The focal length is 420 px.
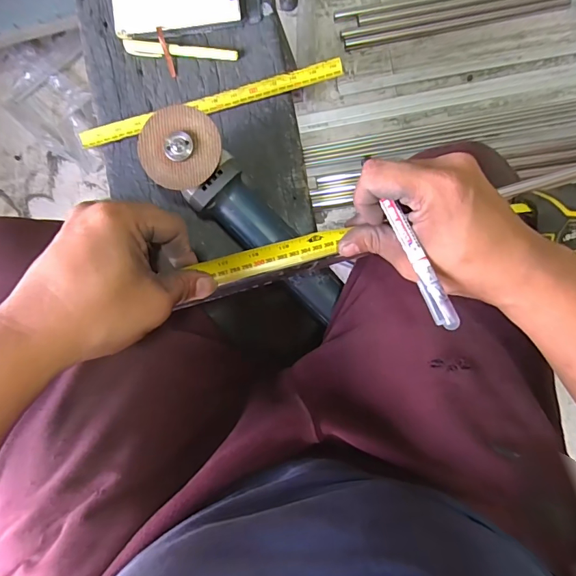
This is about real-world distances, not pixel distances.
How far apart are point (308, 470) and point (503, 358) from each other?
0.183 m

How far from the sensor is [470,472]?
0.331 m

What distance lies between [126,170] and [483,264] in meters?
0.437

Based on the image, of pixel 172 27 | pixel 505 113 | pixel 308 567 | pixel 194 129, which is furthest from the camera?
pixel 505 113

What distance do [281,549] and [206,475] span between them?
97 mm

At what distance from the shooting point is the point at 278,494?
0.989 feet

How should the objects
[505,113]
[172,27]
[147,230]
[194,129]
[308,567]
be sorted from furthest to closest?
[505,113] → [172,27] → [194,129] → [147,230] → [308,567]

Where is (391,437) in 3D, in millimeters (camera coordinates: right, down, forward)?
(86, 124, 349)

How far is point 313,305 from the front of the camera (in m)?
0.476

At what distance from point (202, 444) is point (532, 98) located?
94.9 centimetres

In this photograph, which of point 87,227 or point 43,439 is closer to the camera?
point 87,227

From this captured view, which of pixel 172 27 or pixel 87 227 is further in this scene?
pixel 172 27

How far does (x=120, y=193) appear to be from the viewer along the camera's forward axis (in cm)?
53.4

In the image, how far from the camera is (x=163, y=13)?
507 millimetres

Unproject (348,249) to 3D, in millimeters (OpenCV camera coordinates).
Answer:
(49, -31, 340)

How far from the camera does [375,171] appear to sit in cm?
27.7

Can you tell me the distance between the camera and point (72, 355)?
24.9 cm

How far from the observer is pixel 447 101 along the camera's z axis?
35.44 inches

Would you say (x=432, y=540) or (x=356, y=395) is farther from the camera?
(x=356, y=395)

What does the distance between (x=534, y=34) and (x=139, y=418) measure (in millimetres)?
1047

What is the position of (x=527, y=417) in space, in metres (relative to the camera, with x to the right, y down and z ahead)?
(0.194, 0.105, 0.342)

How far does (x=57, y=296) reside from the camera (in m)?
0.244

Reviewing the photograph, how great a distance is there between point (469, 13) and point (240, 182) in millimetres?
750
